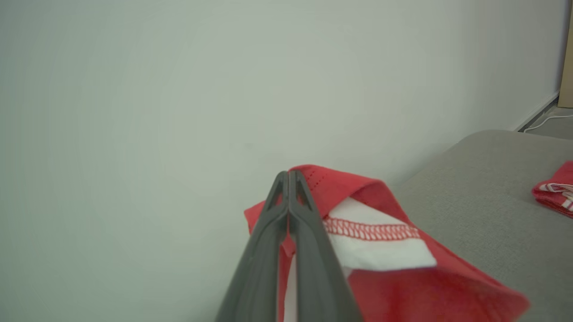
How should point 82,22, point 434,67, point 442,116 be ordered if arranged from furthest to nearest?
point 442,116, point 434,67, point 82,22

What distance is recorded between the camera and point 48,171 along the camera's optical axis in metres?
0.361

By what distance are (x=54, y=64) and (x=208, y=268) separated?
50.5 cm

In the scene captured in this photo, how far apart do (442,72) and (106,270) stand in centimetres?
101.5

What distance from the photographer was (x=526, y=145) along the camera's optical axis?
0.480 metres

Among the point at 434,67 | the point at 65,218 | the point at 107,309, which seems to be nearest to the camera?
the point at 65,218

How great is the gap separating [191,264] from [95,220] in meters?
0.223

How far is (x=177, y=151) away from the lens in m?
0.434

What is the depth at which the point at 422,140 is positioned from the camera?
2.252 ft

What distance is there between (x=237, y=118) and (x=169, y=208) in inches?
9.44

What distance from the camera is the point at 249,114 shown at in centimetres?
46.7

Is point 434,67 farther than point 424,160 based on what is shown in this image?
No

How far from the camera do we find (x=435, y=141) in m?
0.711

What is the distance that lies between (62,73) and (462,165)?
2.668ft

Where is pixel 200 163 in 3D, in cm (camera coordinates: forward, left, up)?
(45.7, 17.8, -1.8)

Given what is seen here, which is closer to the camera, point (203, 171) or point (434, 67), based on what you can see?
point (203, 171)

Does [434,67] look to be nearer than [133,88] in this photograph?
No

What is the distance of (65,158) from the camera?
0.366 meters

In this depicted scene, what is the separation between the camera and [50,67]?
32.3 cm

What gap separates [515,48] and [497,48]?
0.412 feet

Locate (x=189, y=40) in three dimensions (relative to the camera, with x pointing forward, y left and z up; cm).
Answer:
(38.8, 17.3, 20.8)

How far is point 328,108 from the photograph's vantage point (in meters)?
0.534

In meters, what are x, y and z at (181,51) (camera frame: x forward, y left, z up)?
(0.388, 0.187, 0.188)
